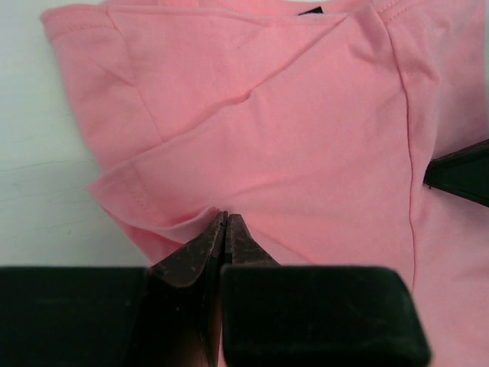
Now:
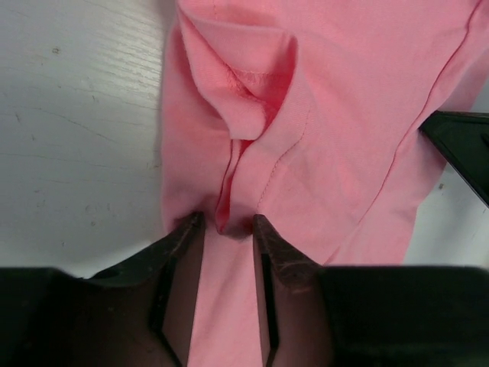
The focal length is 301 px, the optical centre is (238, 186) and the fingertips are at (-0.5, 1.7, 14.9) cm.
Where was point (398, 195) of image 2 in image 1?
[450, 259]
